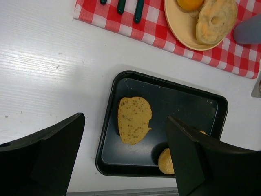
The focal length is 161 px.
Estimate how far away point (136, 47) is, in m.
0.361
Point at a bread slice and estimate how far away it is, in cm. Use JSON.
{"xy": [134, 120], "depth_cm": 35.8}
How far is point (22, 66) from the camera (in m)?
0.295
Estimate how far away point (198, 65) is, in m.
0.422
